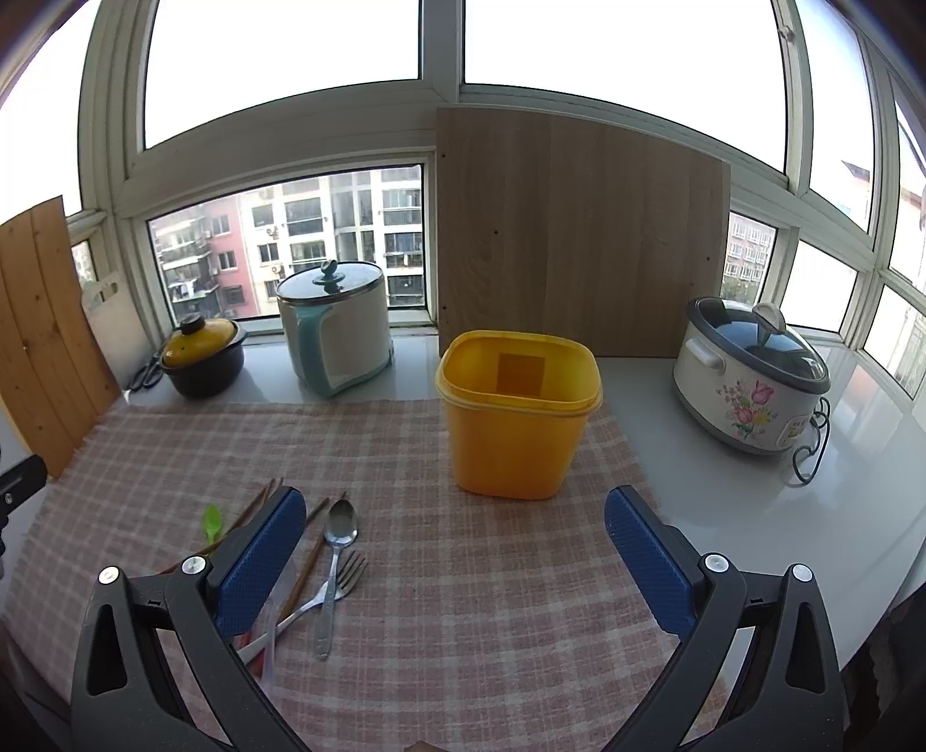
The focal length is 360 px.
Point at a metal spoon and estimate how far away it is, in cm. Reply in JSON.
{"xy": [342, 518], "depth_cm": 32.7}
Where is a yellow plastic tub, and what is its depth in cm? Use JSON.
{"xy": [493, 377], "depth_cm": 39.4}
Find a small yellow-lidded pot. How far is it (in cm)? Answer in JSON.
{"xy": [204, 356], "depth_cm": 45.9}
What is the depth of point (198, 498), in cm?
33.6
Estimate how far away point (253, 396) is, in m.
0.507
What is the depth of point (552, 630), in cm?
24.2
